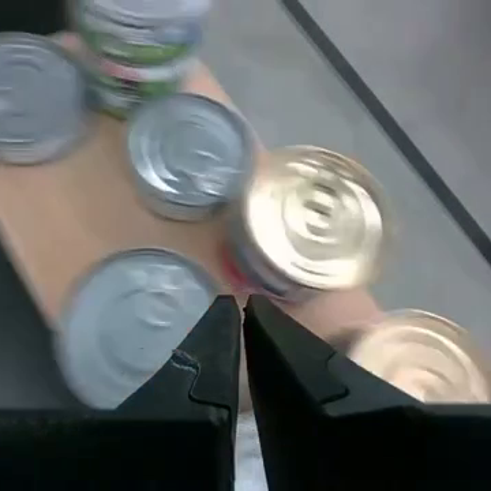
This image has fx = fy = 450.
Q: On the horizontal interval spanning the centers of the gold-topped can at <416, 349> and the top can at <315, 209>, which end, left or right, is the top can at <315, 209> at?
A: left
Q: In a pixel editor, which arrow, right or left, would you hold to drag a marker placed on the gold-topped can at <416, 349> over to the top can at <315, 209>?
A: left
